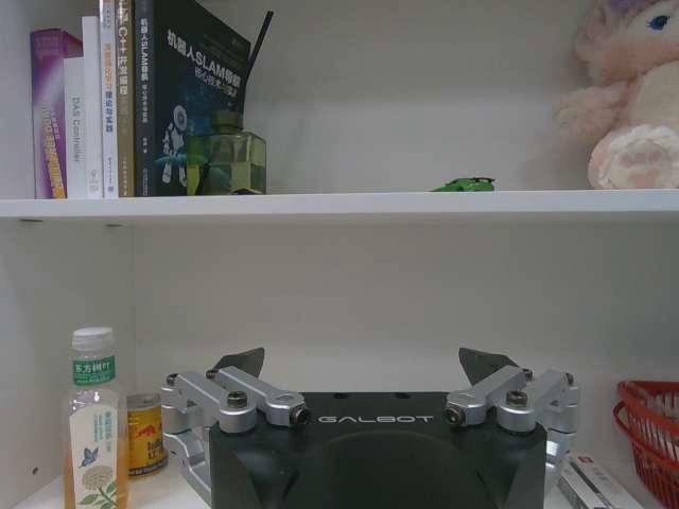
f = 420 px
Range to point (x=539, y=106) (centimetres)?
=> 56.5
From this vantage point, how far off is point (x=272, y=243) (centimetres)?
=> 63.3
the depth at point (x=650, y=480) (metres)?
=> 0.481
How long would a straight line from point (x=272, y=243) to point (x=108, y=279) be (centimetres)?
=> 24.4
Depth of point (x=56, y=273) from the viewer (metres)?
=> 0.525
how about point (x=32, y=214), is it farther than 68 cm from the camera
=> Nope.
